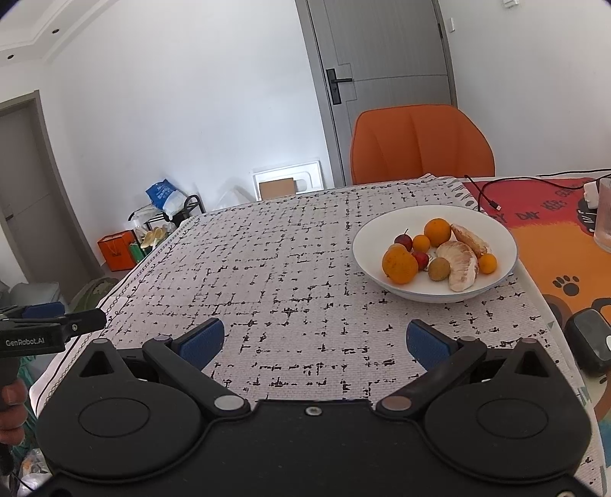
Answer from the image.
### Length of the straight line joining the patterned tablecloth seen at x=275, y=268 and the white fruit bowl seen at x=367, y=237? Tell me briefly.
About 0.139 m.

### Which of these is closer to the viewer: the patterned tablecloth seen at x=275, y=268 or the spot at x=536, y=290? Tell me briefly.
The spot at x=536, y=290, by the look of it.

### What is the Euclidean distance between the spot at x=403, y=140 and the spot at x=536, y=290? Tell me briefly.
About 0.697 m apart.

